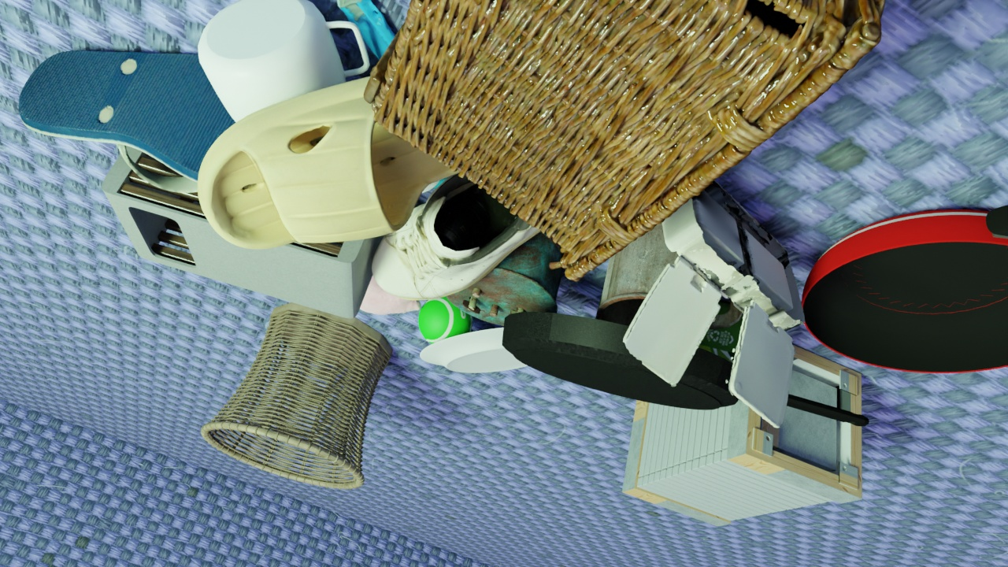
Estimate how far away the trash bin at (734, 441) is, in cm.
85.8
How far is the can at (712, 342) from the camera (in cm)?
73.7
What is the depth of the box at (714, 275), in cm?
56.2
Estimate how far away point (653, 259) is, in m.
0.589
